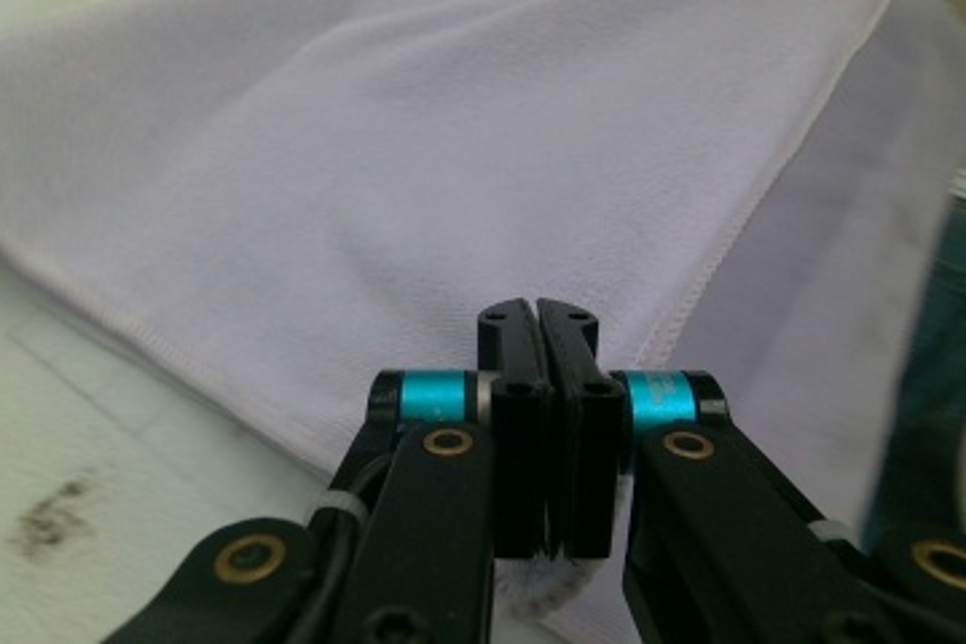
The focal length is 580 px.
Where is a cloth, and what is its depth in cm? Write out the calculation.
Position in the image: (280, 178)
Edges: (9, 258), (927, 258)
Span in the image = 927 - 9 = 918 px
Real span ≈ 33.6 cm
Depth = focal length × real span / span in the image = 580 × 33.6 / 918 = 21.2 cm
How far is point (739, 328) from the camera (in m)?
0.191
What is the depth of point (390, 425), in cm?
8.6
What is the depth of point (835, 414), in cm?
17.2
